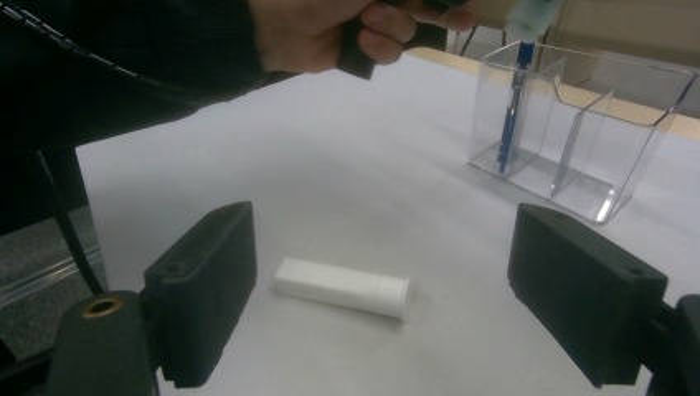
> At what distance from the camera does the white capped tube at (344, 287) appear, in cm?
22.6 cm.
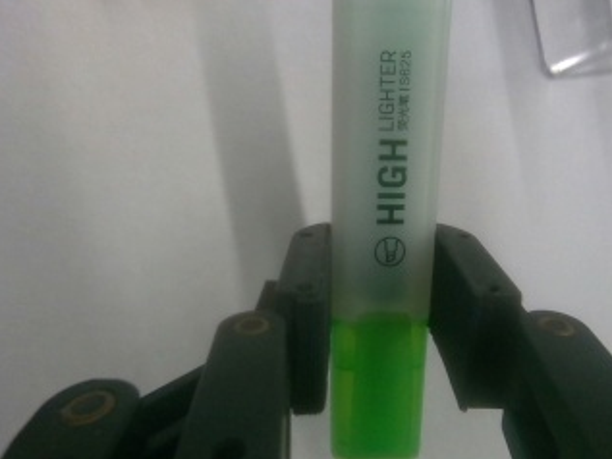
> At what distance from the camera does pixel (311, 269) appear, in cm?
7.4 cm.
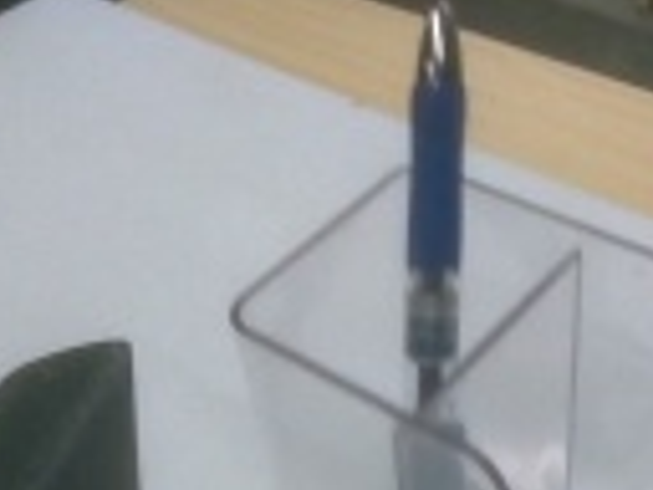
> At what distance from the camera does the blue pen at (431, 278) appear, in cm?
23.4 cm.
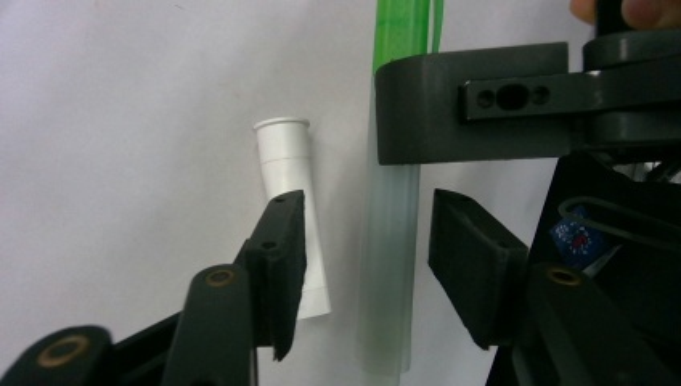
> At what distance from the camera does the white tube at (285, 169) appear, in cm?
15.2 cm.
